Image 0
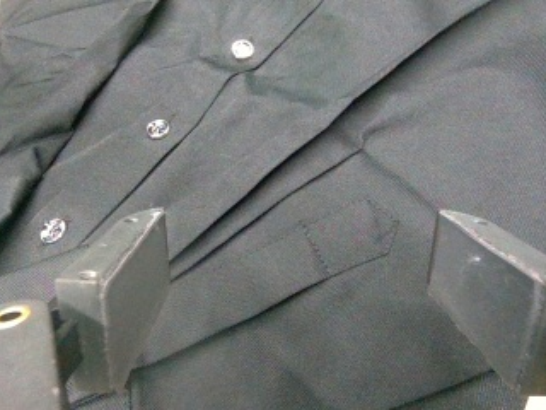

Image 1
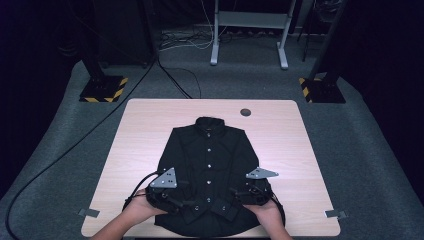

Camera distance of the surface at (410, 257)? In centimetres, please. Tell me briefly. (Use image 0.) 13.1 centimeters, roughly.
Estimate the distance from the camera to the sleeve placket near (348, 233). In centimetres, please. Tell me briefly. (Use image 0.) Estimated at 13.7 centimeters.
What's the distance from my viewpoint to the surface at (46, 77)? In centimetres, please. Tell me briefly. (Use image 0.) Estimated at 21.3 centimeters.
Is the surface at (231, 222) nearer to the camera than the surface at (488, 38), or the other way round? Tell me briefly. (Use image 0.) The surface at (231, 222) sits closer.
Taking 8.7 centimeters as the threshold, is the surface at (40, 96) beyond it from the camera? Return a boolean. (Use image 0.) true
